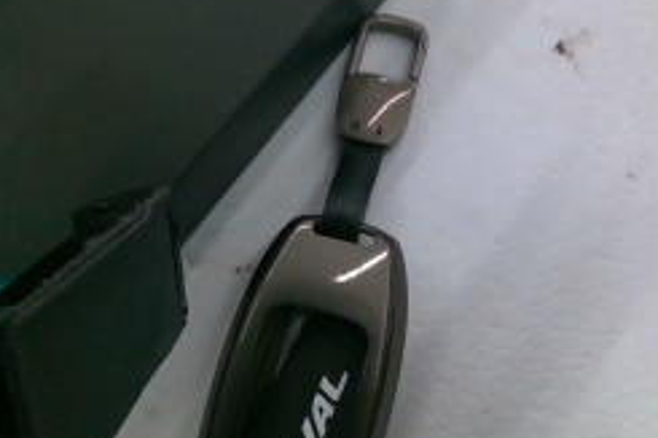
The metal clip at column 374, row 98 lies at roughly 6 in from the camera.
